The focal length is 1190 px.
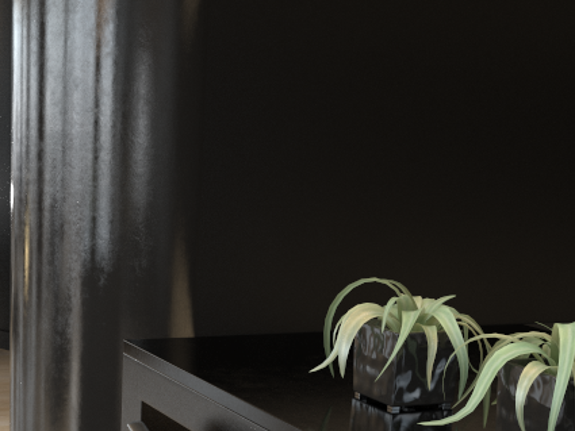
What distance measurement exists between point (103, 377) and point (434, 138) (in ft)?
18.2

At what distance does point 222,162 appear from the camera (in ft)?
26.9

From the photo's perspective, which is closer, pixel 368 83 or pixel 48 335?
pixel 48 335

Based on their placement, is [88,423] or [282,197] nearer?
[88,423]

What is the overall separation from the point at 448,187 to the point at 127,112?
5.59 meters

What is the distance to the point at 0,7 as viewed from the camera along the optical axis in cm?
794

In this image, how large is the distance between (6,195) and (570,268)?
4.51 m

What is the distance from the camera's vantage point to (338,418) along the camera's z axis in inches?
84.5

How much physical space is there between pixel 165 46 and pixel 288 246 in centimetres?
471

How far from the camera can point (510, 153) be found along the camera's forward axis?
933cm

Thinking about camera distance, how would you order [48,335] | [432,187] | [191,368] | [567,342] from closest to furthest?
1. [567,342]
2. [191,368]
3. [48,335]
4. [432,187]

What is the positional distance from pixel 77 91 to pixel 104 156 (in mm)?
211

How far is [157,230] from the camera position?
389cm

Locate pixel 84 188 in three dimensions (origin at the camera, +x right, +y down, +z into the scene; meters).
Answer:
(-0.63, -0.08, 3.72)

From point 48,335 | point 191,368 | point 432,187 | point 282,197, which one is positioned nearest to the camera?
point 191,368

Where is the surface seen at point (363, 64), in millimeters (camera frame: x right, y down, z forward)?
(517, -1038, 8650)

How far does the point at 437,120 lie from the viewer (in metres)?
8.99

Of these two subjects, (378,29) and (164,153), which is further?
(378,29)

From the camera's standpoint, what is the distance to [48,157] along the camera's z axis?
12.2 ft

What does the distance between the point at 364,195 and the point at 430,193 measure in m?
0.57

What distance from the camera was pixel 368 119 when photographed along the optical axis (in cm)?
871

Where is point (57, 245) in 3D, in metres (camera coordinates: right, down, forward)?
(-0.72, 0.09, 3.72)

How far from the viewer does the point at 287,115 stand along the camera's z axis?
8403mm
